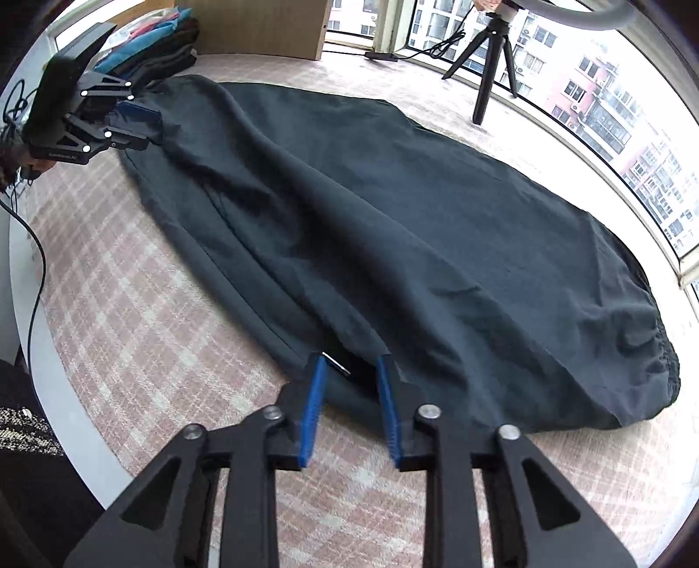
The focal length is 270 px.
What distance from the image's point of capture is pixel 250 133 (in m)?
0.220

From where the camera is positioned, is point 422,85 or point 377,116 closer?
point 377,116

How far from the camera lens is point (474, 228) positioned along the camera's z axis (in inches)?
8.64

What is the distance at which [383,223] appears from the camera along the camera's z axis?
0.186m

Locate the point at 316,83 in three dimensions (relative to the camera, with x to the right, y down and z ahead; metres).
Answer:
(-0.051, -0.328, 0.323)

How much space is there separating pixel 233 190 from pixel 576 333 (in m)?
0.345

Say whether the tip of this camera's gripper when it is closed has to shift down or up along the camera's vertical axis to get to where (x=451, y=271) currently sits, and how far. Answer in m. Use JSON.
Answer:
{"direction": "up", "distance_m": 0.052}

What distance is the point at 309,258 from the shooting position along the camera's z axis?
194 millimetres

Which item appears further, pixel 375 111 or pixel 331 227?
pixel 375 111

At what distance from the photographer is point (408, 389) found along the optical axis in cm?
9.4

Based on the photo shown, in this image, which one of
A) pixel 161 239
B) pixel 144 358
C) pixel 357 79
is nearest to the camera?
pixel 144 358

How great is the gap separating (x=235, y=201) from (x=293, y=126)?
0.119m

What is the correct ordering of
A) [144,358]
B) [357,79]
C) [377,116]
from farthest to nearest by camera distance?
[357,79]
[377,116]
[144,358]

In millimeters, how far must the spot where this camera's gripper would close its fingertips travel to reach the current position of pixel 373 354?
40

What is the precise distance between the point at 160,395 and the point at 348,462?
148 mm

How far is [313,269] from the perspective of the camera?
0.191 meters

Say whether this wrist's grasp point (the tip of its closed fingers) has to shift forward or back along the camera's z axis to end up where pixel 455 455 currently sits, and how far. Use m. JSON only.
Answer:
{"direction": "back", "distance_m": 0.070}

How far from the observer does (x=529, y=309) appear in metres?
0.194

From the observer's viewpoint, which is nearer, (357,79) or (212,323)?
(212,323)

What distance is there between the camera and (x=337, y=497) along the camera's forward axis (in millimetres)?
143

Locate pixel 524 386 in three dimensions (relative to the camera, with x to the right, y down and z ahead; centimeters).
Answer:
(13.5, 7.3, 16.6)

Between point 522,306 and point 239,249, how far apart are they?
0.780 ft

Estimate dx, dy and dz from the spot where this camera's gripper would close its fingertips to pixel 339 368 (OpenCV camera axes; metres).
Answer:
(-0.008, 0.014, 0.041)

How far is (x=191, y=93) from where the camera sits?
276 mm

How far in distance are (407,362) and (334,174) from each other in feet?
0.570

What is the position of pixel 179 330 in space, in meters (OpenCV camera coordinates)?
(-0.133, 0.030, 0.176)

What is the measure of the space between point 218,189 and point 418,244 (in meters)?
0.185
